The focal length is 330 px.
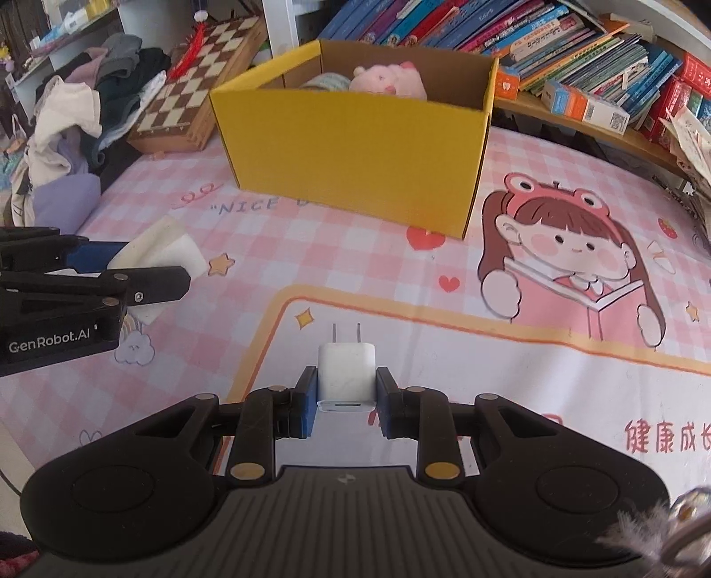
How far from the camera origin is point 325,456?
181 millimetres

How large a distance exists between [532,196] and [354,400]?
30.6 cm

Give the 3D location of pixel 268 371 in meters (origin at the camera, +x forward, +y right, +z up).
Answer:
(0.216, -0.050, -0.051)

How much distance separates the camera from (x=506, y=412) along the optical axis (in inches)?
3.13

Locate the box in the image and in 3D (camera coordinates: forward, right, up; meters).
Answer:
(356,156), at (0.244, 0.010, 0.109)

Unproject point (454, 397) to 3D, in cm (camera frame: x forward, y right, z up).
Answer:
(19.6, 7.1, -6.5)

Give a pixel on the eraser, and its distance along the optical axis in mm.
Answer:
(165, 254), 157 mm

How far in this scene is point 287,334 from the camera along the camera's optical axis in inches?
9.14

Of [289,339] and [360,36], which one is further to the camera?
[360,36]

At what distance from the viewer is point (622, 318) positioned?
0.696 ft

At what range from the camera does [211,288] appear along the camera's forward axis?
0.859 ft

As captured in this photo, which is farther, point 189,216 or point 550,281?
point 189,216

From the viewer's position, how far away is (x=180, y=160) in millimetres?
402

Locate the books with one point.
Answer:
[578,49]

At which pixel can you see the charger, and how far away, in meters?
(347, 374), 0.132 meters

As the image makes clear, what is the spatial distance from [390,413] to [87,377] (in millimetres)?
268

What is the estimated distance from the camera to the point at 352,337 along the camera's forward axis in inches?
8.93

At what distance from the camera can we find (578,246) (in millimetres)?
260

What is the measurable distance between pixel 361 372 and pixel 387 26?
0.532 metres

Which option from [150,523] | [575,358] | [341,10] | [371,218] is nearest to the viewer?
[150,523]

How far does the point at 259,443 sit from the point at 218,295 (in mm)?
211
